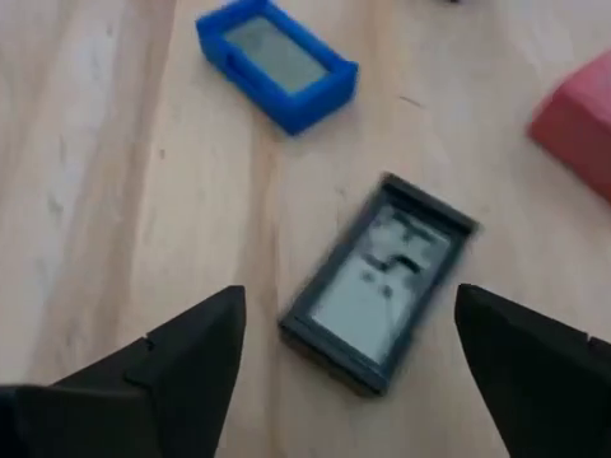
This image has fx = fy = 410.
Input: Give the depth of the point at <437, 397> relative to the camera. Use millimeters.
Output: Depth: 117 mm.
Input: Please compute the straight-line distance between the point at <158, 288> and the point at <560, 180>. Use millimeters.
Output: Estimated: 149 mm.
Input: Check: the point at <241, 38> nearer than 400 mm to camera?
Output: yes
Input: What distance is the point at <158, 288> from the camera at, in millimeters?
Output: Around 130 mm.
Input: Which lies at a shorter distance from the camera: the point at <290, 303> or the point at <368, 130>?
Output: That would be the point at <290, 303>.
